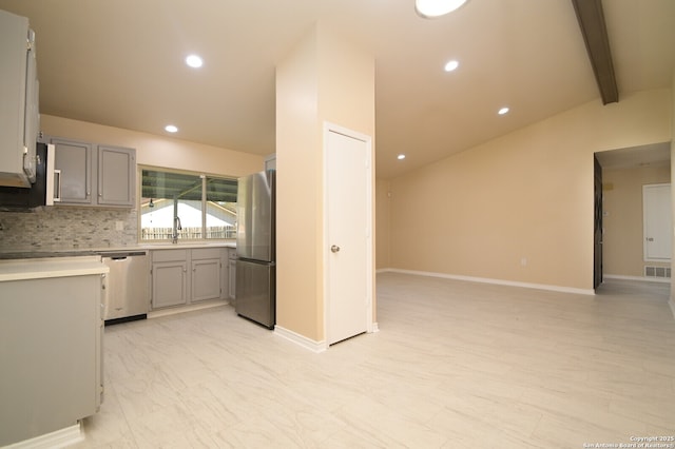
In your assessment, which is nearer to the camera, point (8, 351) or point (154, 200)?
point (8, 351)

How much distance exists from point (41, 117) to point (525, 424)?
563cm

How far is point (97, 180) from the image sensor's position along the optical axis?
11.8 feet

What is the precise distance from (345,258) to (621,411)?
218cm

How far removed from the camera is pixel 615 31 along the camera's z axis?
326cm

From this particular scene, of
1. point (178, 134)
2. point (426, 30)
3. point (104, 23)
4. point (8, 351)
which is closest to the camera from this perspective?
point (8, 351)

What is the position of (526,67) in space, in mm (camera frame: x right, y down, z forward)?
(2481, -2053, 3783)

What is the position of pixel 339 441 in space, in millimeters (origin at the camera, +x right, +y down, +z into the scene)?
(8, 1147, 1527)

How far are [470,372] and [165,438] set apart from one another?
210 cm

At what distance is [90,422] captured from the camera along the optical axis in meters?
1.71

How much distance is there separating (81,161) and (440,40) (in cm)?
439

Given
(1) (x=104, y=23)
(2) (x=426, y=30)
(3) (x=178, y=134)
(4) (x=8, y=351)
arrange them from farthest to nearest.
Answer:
(3) (x=178, y=134)
(2) (x=426, y=30)
(1) (x=104, y=23)
(4) (x=8, y=351)

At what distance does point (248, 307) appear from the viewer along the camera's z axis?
3553mm

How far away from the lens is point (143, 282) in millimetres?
3645

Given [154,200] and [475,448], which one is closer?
[475,448]

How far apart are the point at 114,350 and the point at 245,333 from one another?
1177 millimetres

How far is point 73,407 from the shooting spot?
61.7 inches

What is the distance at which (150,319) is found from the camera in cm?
370

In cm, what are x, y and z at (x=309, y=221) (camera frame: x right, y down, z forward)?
(-27, -3, 274)

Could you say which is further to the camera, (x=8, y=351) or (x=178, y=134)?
(x=178, y=134)

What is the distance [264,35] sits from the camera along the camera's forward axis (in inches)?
108

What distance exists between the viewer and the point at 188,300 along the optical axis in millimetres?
4020

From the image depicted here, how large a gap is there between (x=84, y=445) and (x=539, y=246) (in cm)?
647
